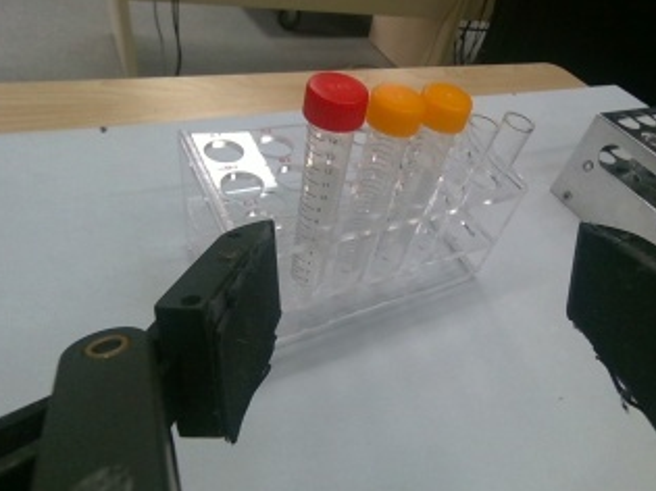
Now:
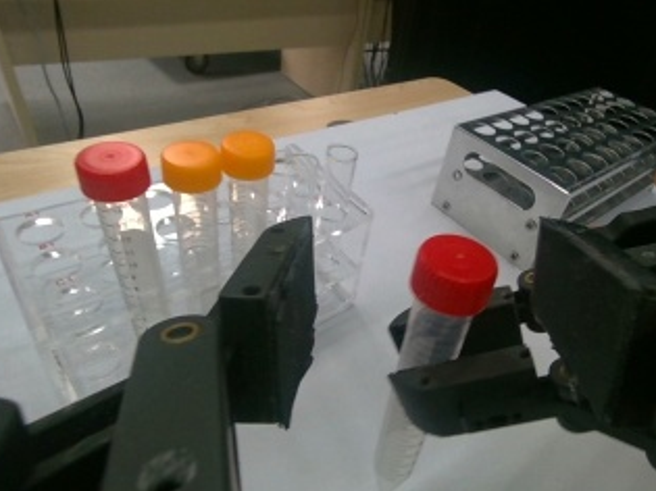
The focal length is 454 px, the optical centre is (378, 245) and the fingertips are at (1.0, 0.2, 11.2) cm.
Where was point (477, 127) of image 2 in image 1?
[621, 119]
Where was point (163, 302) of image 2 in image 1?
[331, 240]
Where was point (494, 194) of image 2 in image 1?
[627, 191]
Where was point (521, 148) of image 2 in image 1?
out of view
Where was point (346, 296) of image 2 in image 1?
[471, 268]
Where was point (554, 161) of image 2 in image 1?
out of view
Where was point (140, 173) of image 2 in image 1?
[360, 107]
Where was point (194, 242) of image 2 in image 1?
[365, 188]
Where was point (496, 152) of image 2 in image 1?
[641, 148]
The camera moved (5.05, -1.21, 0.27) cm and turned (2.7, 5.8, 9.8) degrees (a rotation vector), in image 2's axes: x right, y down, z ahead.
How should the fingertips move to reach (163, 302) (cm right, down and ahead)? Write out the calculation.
Same point in image 1: (331, 240)
Lens distortion: small
Without the rotation = (331, 240) rotated by (-2.7, -5.8, -9.8) degrees = (286, 274)
Disparity in x = 286 - 163 = 123 px
Pixels from centre = 286 - 378 = -92 px
Depth = (focal length * move right - pixels from centre * move ahead) / disparity = (454 * 5.05 - (-92) * 0.27) / 123 = (2292.7 - (-24.84)) / 123 = 2317.54 / 123 = 18.8 cm
Right of the camera = (x - centre x) * depth / focal length = (163 - 378) * 18.8 / 454 = -8.9 cm
Down from the camera = (y - centre y) * depth / focal length = (302 - 245) * 18.8 / 454 = 2.4 cm
Offset = (right, down, depth) - fingertips = (-8.9, 2.4, 18.8) - (1.0, 0.2, 11.2) = (-9.9, 2.2, 7.6) cm
Is that point where the fingertips would close? no
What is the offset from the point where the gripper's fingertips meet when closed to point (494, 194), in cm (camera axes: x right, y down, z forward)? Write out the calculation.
Same point in image 1: (627, 191)
Lens distortion: small
Without the rotation = (627, 191) rotated by (-2.7, -5.8, -9.8) degrees = (559, 179)
Disparity in x = 559 - 494 = 65 px
Pixels from centre = 559 - 378 = 181 px
Depth = (focal length * move right - pixels from centre * move ahead) / disparity = (454 * 5.05 - 181 * 0.27) / 65 = (2292.7 - 48.87) / 65 = 2243.83 / 65 = 34.5 cm
Right of the camera = (x - centre x) * depth / focal length = (494 - 378) * 34.5 / 454 = 8.8 cm
Down from the camera = (y - centre y) * depth / focal length = (194 - 245) * 34.5 / 454 = -3.9 cm
Offset = (right, down, depth) - fingertips = (8.8, -3.9, 34.5) - (1.0, 0.2, 11.2) = (7.8, -4.1, 23.3) cm
Is that point where the fingertips would close? no
